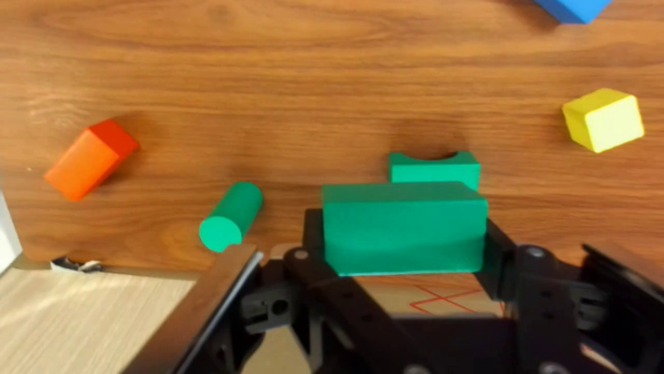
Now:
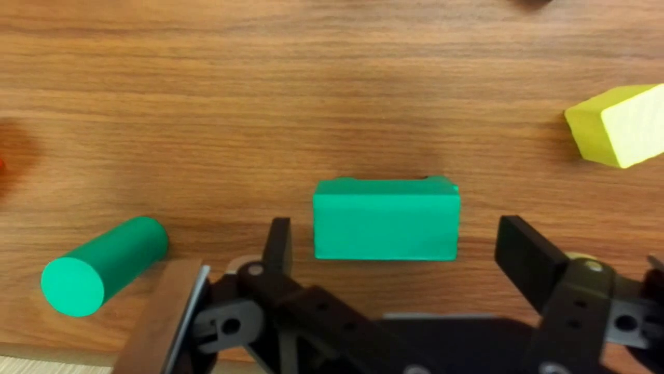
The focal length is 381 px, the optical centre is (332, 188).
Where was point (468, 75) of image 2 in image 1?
[493, 79]
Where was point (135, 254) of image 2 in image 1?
[252, 212]
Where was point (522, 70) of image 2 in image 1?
[533, 76]
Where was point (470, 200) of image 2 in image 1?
[487, 169]
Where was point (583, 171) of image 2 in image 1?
[571, 148]
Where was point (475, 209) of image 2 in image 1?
[490, 175]
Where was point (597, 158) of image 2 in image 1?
[581, 142]
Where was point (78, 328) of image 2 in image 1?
[198, 257]
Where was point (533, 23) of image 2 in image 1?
[545, 41]
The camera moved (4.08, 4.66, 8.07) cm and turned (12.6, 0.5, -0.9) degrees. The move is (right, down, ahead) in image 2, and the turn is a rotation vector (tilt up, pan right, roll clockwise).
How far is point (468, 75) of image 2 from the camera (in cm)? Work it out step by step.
Same point in image 1: (493, 79)
Lens distortion: small
Without the rotation = (493, 79) rotated by (-12.6, -0.5, 0.9) degrees = (484, 168)
Shift in y = 168 - 75 = 93 px
Pixels from centre = 168 - 188 = -20 px
Depth = (focal length × move down - pixels from centre × move ahead) / shift = (381 × 4.66 - (-20) × 8.07) / 93 = (1775.46 - (-161.4)) / 93 = 1936.86 / 93 = 20.8 cm
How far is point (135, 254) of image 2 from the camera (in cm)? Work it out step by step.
Same point in image 1: (252, 212)
Lens distortion: small
Without the rotation = (252, 212) rotated by (-12.6, -0.5, 0.9) degrees = (244, 297)
Shift in x = 244 - 135 = 109 px
Pixels from centre = 244 - 332 = -88 px
Depth = (focal length × move right - pixels from centre × move ahead) / shift = (381 × 4.08 - (-88) × 8.07) / 109 = (1554.48 - (-710.16)) / 109 = 2264.64 / 109 = 20.8 cm
